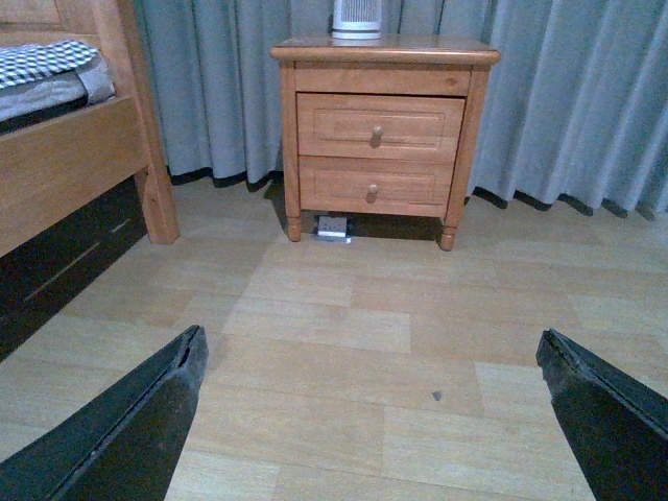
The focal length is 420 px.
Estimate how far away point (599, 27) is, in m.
1.013
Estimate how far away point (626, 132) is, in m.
1.157
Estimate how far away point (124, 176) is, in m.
0.897
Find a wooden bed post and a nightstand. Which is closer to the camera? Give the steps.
Wooden bed post: at (115, 15), depth ~ 81.4 cm
Nightstand: at (381, 114), depth ~ 91.5 cm
Comparison: 81.4 < 91.5
Closer to the camera: wooden bed post
